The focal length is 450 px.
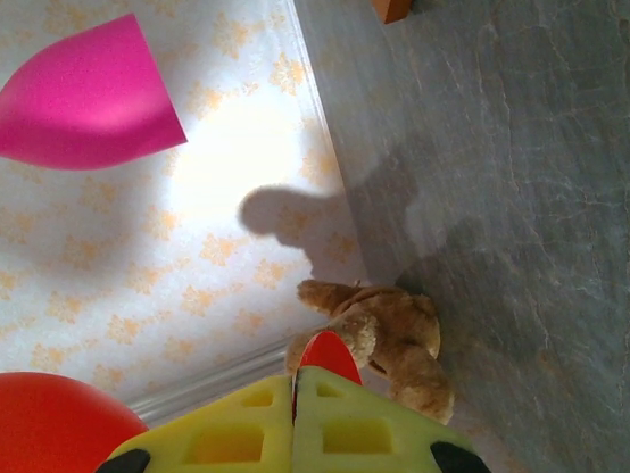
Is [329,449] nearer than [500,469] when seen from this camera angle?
Yes

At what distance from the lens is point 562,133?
22.4 centimetres

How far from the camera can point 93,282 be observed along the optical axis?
0.660 metres

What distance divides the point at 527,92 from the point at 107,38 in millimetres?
229

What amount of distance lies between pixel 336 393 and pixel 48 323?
72.0 cm

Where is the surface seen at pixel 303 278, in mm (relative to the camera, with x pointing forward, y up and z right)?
(752, -69, -20)

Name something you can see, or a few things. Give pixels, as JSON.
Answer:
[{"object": "pink wine glass", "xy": [75, 100]}]

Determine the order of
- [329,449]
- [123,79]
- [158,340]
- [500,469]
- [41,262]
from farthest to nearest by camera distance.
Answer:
[158,340] → [41,262] → [500,469] → [123,79] → [329,449]

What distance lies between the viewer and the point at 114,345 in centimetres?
70.6

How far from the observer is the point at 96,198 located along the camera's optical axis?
2.028 feet

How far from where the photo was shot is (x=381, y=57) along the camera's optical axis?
1.285ft

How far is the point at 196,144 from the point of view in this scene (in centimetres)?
62.8

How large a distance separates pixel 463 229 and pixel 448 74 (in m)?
0.126

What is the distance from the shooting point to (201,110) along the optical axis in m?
0.613

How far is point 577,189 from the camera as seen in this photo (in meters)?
0.229

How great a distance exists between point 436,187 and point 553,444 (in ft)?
0.731

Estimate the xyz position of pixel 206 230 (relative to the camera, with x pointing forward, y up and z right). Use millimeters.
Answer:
(679, 10, -166)

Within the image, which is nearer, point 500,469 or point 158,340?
point 500,469
